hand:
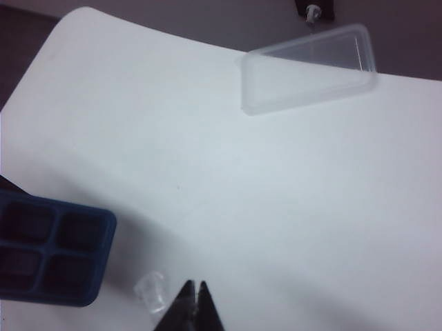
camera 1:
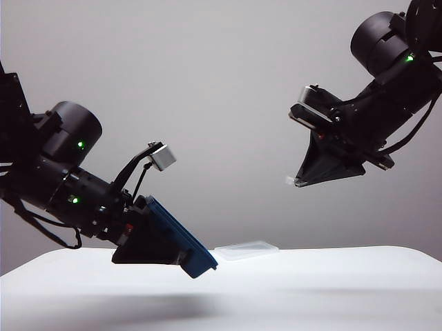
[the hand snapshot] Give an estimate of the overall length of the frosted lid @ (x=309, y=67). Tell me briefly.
Around 12.2 cm long.
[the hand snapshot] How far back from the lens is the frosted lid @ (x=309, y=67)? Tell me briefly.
29.8 cm or so.
